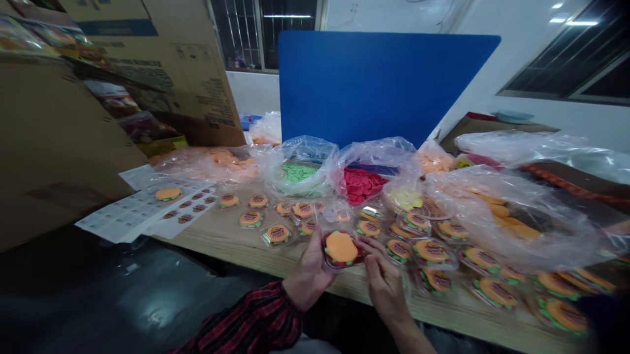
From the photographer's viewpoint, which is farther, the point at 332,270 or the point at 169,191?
the point at 169,191

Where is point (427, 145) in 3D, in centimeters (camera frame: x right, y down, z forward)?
(62.9, -22.2, 81.2)

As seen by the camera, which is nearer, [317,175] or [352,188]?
[317,175]

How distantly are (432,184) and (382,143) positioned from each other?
31.6 cm

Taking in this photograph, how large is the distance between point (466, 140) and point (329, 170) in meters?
0.751

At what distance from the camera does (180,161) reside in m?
0.557

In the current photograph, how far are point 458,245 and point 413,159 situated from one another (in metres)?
0.335

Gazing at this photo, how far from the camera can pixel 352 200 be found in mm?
569

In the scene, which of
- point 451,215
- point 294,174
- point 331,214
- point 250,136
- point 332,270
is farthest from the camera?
point 250,136

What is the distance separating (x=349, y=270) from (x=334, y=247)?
176 mm

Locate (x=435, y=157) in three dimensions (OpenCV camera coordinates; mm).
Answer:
(618, -122, 747)

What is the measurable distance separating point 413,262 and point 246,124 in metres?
1.084

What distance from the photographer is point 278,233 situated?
398 millimetres

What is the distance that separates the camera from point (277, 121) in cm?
77.6

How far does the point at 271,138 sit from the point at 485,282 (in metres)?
0.983

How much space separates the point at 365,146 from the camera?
1.519ft

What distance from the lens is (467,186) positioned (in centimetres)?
60.6

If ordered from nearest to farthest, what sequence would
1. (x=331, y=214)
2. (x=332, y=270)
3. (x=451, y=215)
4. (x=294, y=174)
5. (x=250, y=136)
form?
1. (x=332, y=270)
2. (x=331, y=214)
3. (x=451, y=215)
4. (x=294, y=174)
5. (x=250, y=136)

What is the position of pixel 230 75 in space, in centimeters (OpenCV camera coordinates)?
(-101.6, -177.0, 203.0)

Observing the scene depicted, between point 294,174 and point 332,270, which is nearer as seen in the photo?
point 332,270

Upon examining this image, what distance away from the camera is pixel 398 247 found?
0.394 m

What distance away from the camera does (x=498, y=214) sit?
0.548 metres

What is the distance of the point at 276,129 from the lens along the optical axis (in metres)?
0.799
